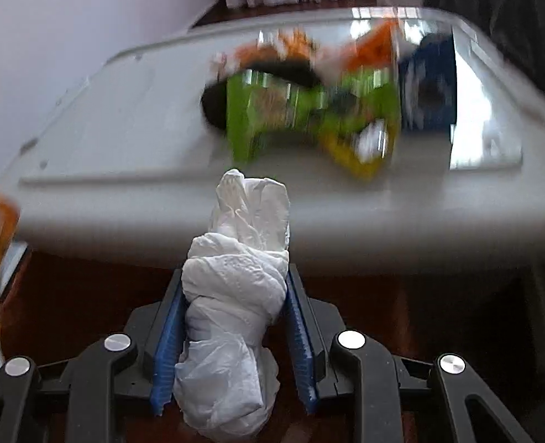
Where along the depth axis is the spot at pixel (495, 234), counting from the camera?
approx. 0.179 metres
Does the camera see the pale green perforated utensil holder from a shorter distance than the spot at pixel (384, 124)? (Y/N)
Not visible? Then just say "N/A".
N/A
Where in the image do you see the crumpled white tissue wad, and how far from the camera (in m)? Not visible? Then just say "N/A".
(232, 298), 0.098 metres
